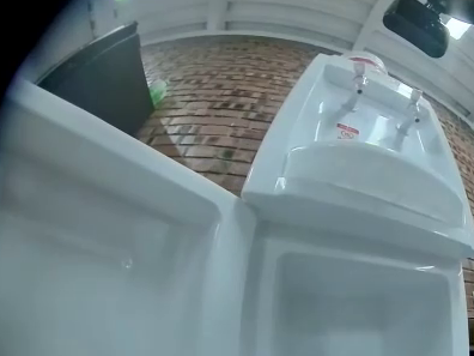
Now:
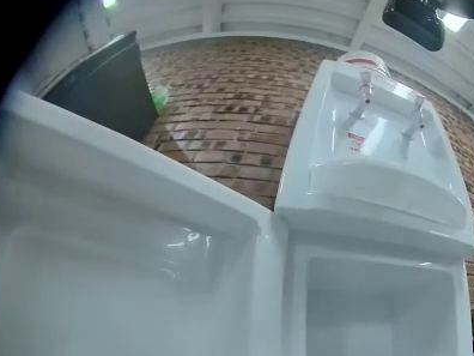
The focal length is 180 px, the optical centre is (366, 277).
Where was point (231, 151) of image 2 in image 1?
[223, 147]
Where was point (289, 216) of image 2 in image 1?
[259, 204]
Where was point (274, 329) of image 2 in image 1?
[232, 334]
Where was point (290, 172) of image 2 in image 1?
[263, 156]
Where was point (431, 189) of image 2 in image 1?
[425, 180]
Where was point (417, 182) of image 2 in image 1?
[408, 171]
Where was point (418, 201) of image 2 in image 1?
[409, 192]
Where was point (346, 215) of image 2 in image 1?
[324, 203]
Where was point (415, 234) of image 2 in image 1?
[406, 230]
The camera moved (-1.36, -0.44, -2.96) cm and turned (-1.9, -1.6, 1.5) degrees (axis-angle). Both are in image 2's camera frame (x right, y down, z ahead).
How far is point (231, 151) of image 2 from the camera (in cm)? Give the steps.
Match in image 1: (223, 147)
Lens distortion: too large to triangulate
Estimated depth ~ 46.0 cm
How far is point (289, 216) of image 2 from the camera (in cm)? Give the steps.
Match in image 1: (259, 204)
Lens distortion: too large to triangulate
Estimated depth ~ 16.2 cm
